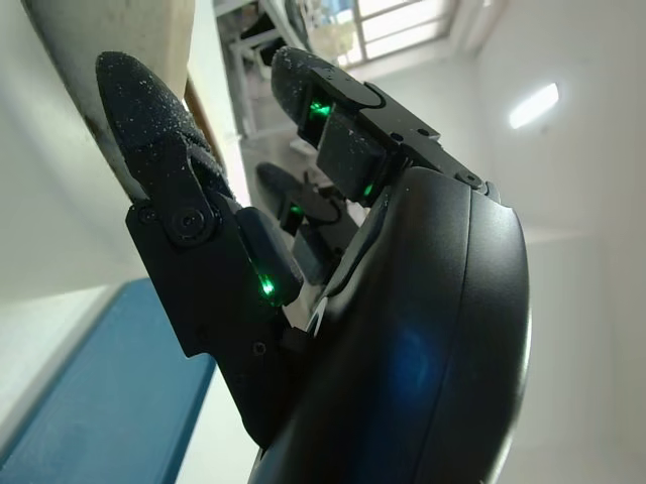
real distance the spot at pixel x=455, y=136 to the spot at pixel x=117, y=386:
401cm.
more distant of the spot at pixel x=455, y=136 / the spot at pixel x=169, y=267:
The spot at pixel x=455, y=136.
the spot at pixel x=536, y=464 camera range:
273cm.
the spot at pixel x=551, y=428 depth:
274cm.
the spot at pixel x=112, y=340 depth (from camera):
28cm.
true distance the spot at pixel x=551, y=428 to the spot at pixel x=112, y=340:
379cm.
